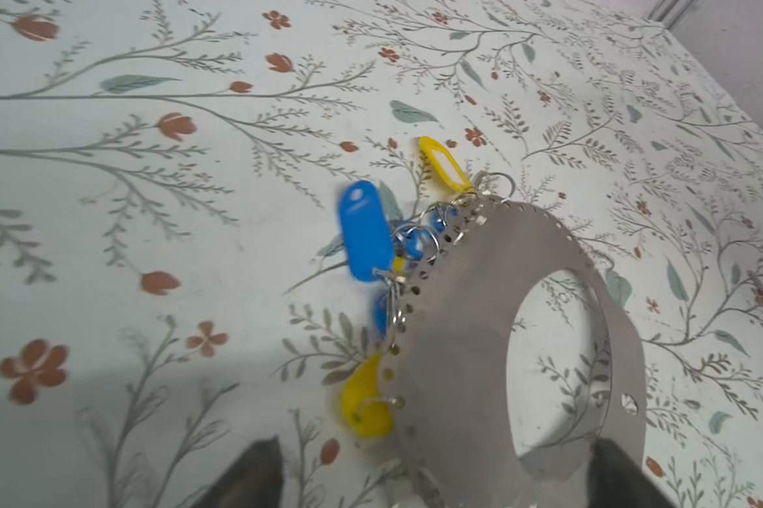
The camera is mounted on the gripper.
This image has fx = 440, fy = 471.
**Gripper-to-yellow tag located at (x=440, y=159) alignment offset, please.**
right 0.8 centimetres, up 0.1 centimetres

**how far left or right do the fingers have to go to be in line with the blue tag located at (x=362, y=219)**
left 3.0 centimetres

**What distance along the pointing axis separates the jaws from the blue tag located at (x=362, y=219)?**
12.0 centimetres

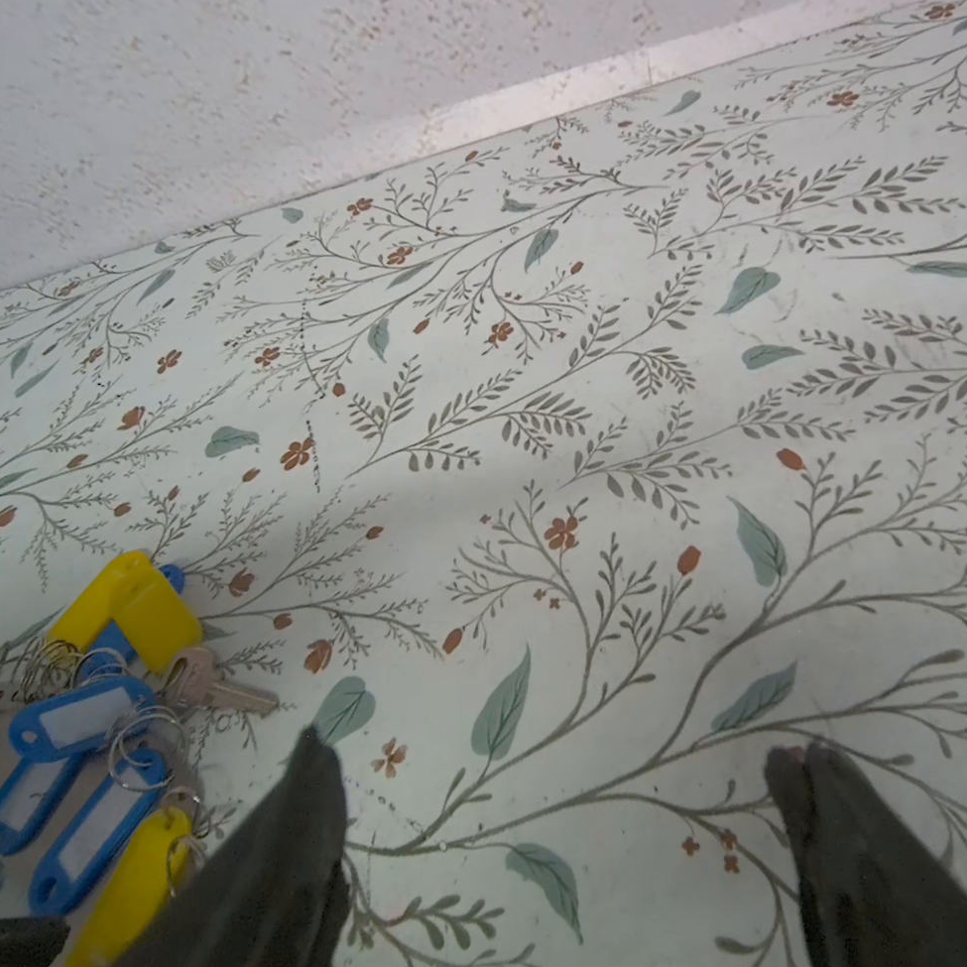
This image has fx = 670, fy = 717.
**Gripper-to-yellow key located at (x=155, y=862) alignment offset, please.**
left 12.7 centimetres, down 12.1 centimetres

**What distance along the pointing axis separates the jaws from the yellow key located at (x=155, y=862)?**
6.3 centimetres

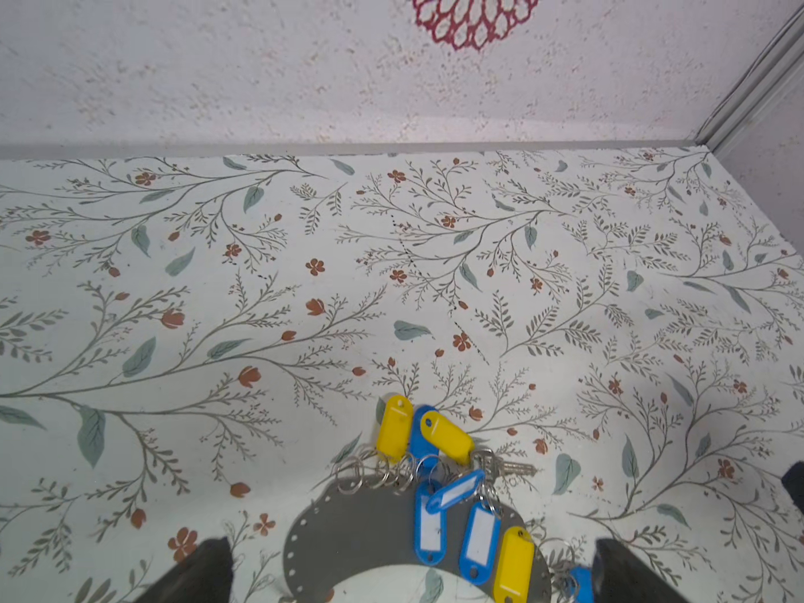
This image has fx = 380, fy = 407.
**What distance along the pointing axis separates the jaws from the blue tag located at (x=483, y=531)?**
11.7 centimetres

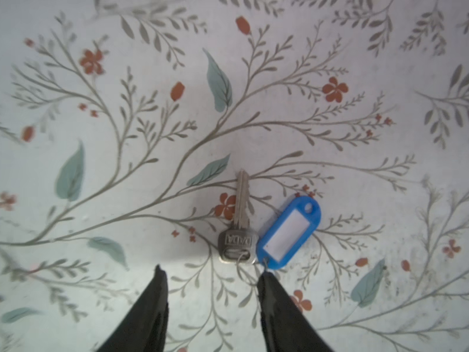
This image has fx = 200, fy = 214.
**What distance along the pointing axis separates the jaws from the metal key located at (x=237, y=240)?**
2.7 centimetres

